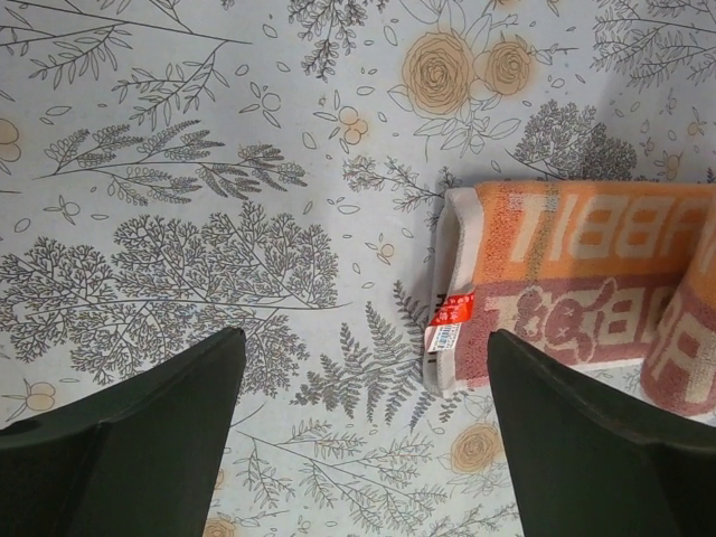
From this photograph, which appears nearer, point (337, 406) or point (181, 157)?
point (181, 157)

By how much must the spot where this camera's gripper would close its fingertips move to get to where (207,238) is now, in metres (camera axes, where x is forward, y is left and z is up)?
(0.079, 0.073, 0.035)

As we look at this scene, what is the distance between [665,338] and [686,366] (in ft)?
0.065

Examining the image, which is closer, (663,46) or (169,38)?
(169,38)

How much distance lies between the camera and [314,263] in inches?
9.76

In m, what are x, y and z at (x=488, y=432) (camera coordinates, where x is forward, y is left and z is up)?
(0.322, -0.089, -0.111)

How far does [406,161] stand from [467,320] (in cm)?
9.0

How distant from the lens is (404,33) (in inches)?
8.99

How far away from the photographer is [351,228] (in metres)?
0.249

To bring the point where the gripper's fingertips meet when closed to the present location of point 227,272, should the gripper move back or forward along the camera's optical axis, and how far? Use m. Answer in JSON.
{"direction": "forward", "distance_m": 0.086}

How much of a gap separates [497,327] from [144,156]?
0.688ft

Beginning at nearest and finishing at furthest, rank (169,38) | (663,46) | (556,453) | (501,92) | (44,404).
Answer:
(556,453), (169,38), (44,404), (501,92), (663,46)

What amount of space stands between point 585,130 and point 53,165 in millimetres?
272

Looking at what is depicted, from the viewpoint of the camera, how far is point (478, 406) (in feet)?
1.024

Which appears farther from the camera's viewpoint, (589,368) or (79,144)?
(589,368)

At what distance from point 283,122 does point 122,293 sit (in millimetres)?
108

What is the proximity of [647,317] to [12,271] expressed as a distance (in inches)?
14.50

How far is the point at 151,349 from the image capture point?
23.5 centimetres

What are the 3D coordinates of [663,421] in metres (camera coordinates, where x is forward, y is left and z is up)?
(0.076, -0.050, -0.025)

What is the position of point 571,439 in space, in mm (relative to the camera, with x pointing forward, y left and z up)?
(85, -39, -31)

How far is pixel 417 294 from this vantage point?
0.894 feet

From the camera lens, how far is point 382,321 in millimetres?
270

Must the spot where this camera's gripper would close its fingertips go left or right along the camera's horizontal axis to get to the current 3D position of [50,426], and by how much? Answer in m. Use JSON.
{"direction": "left", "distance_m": 0.050}

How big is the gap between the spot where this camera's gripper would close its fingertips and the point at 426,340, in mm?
123

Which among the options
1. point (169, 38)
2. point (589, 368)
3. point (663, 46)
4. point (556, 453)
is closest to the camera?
point (556, 453)

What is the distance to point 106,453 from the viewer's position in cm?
7.3

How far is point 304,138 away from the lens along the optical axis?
22.8cm
